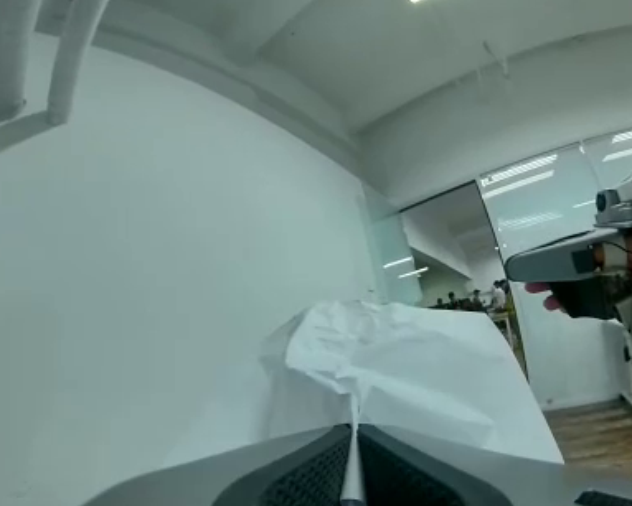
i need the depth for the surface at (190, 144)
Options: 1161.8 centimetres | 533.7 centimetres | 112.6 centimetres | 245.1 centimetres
112.6 centimetres
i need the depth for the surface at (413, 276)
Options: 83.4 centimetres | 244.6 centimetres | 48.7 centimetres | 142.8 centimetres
244.6 centimetres
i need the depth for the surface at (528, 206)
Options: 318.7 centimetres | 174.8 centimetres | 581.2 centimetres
174.8 centimetres
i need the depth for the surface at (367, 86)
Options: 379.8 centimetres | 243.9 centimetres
243.9 centimetres
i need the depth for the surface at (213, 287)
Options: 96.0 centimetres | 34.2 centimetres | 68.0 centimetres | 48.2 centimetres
96.0 centimetres
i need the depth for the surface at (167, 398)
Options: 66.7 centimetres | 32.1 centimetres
66.7 centimetres
